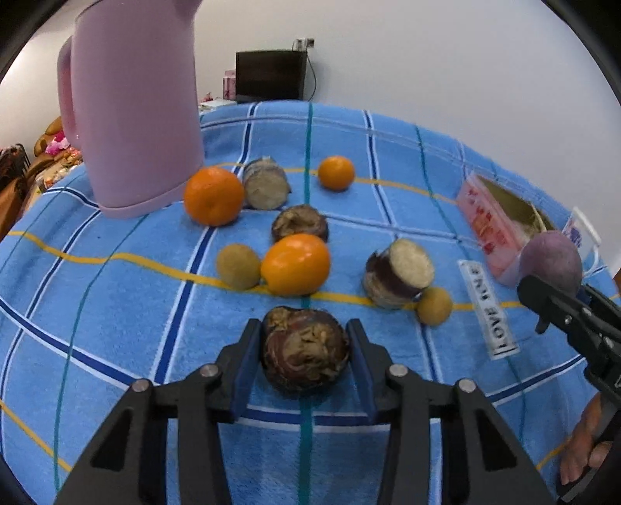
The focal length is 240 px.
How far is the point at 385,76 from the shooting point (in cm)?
102.3

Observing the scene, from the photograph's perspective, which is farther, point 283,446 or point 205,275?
point 205,275

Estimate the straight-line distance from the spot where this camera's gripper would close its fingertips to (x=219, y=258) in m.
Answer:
0.065

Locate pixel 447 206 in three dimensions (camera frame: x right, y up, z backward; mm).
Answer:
(179, 73, -251)

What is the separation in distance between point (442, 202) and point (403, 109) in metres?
1.262

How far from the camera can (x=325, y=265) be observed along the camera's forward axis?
5.53 inches

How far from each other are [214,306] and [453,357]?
0.158 m

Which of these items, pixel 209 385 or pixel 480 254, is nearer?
pixel 209 385

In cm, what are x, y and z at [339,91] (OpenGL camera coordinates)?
(23.8, 117.9, -127.4)

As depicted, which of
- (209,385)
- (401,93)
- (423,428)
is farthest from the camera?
(401,93)

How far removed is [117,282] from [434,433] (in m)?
0.223

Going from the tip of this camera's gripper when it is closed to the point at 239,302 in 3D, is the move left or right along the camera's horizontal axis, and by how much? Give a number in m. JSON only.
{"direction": "left", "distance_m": 0.039}

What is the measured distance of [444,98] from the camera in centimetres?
88.9

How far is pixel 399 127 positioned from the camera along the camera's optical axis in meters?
0.278

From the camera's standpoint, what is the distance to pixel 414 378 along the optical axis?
2.77 inches

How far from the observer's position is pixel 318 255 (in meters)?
0.138

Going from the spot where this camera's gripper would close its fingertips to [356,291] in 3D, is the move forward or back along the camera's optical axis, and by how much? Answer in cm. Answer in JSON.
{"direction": "forward", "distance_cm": 2.4}

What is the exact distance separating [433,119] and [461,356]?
1.403 metres

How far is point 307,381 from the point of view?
0.093m

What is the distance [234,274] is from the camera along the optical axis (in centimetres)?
13.6

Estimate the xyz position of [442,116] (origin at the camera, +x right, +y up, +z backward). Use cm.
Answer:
(77.4, 83.5, -96.3)

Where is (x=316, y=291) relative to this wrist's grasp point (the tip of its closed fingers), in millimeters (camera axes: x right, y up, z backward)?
(9, 18, -21)

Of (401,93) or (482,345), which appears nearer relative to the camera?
(482,345)

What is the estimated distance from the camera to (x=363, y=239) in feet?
0.623

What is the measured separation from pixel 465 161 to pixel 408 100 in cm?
116.0

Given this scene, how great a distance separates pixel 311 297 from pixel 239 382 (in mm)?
81

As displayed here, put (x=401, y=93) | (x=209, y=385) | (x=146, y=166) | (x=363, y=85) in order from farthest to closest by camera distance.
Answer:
(x=363, y=85) → (x=401, y=93) → (x=146, y=166) → (x=209, y=385)
